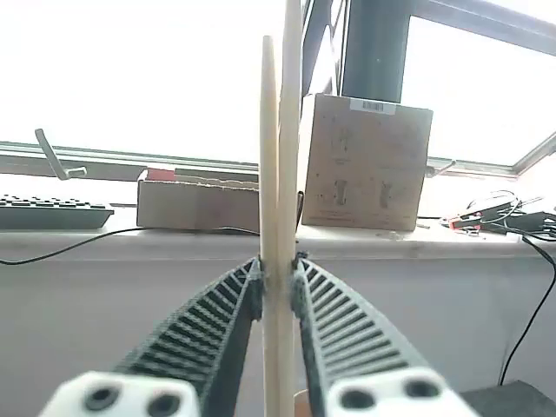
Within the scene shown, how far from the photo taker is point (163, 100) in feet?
2.620

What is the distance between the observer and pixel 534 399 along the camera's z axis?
0.651 m

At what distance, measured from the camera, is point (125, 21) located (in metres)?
0.750

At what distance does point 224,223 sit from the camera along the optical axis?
1.458 ft

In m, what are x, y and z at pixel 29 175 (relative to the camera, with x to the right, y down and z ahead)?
(-0.458, -0.061, 0.728)

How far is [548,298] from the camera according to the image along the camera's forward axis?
71.0 cm

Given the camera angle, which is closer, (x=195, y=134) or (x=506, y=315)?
(x=506, y=315)

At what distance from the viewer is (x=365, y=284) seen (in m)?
0.561

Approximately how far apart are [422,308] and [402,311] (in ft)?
0.124

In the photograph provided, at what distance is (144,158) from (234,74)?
0.853 feet

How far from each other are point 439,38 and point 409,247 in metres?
0.526

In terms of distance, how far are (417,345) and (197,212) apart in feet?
1.352

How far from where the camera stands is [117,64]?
0.759m

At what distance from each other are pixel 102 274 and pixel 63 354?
9.6 centimetres

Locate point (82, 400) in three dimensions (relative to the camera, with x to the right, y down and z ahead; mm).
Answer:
(-35, 35, 71)

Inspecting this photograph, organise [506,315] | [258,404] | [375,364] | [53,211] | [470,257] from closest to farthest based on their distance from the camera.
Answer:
[375,364], [53,211], [258,404], [470,257], [506,315]

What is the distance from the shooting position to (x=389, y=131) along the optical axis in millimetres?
559

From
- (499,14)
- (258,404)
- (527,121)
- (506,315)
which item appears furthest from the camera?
(527,121)

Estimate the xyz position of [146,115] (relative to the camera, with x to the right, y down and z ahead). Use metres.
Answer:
(-0.265, -0.187, 0.793)

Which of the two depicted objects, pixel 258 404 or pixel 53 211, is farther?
pixel 258 404

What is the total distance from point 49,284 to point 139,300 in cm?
9.3

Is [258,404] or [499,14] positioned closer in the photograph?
[258,404]

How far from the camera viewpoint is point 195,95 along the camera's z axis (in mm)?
818
